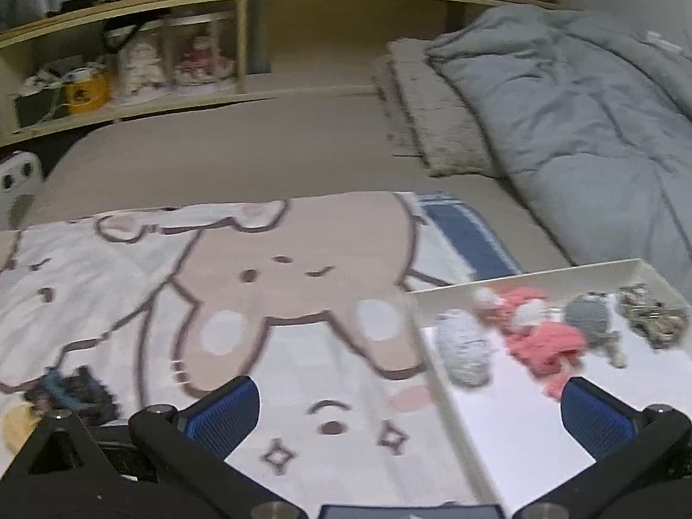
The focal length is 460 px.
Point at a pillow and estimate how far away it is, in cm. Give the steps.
Location: (449, 137)
Edges: (412, 126), (463, 101)
Apparent span = sqrt((463 - 412)^2 + (126 - 101)^2) = 57 px
Real span ≈ 11.2 cm
Distance = focal length * real span / apparent span = 460 * 11.2 / 57 = 90.4 cm
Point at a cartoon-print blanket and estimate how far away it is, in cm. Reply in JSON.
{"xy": [289, 292], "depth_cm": 51.0}
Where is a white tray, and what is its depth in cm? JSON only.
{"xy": [515, 442], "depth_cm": 37.3}
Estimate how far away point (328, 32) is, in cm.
122.2
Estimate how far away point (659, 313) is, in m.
0.470
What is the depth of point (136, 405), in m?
0.357
